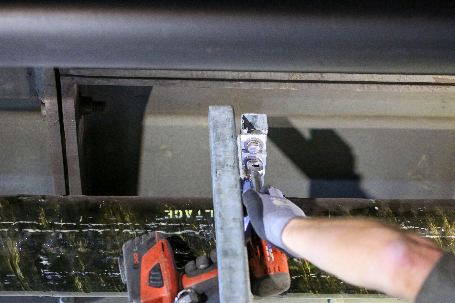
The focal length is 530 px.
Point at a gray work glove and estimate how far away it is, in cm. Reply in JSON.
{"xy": [271, 214], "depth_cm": 64.3}
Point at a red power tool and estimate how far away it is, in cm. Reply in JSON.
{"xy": [185, 289], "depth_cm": 74.7}
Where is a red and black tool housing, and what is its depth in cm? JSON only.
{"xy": [151, 280], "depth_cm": 75.0}
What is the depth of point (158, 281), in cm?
74.8
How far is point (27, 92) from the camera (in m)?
1.065
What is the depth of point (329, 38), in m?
0.487
